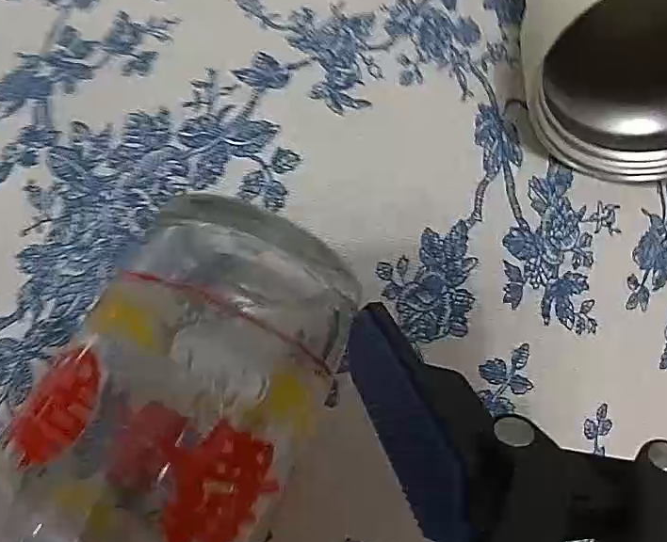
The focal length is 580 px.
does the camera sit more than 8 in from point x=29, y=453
No.

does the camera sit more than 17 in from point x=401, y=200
No.

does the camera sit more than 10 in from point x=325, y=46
No.

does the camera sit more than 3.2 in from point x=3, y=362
Yes.

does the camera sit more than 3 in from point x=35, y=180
Yes.

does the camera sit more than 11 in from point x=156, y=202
No.

